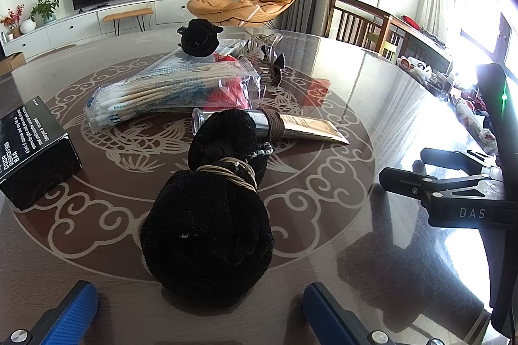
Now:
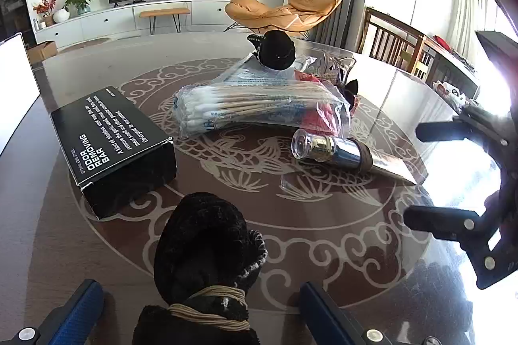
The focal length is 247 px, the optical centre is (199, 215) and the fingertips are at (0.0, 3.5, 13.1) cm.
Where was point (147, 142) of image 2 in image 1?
[48, 141]
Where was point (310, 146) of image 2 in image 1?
[202, 122]
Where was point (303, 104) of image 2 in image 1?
[203, 83]
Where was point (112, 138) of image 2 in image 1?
[25, 142]
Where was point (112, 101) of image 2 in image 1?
[34, 109]
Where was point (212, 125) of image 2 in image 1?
[117, 117]
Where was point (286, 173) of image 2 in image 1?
[185, 151]
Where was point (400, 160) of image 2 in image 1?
[329, 125]
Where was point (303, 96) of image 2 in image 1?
[204, 76]
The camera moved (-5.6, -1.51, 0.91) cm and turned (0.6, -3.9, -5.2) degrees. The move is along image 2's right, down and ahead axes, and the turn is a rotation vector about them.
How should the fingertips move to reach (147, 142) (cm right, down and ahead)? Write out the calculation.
In image 1: (48, 141)
Lens distortion: too large to triangulate
Depth ≈ 13.3 cm
Right of the camera ≈ -3.0 cm
Down from the camera ≈ -4.1 cm
From the fingertips = (right, down, depth) − fingertips = (-3.0, -4.1, 13.3) − (0.0, 3.5, 13.1) = (-3.0, -7.6, 0.2) cm
Would closing now pinch that exact spot? no
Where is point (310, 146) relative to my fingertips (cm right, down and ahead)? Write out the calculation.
In image 1: (202, 122)
Lens distortion: too large to triangulate
Depth ≈ 15.1 cm
Right of the camera ≈ 7.5 cm
Down from the camera ≈ -4.7 cm
From the fingertips = (right, down, depth) − fingertips = (7.5, -4.7, 15.1) − (0.0, 3.5, 13.1) = (7.5, -8.2, 2.0) cm
Would closing now pinch that exact spot? no
